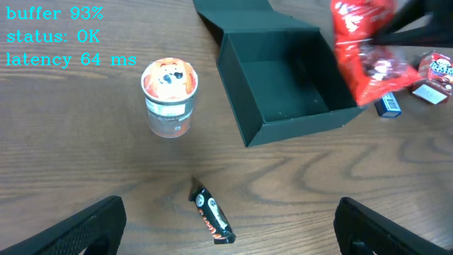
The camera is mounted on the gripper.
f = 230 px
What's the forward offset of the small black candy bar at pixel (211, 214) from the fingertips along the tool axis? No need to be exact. Roughly 6 inches.
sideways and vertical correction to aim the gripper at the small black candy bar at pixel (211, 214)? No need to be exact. 1 inch to the left and 6 inches down, then it's aligned.
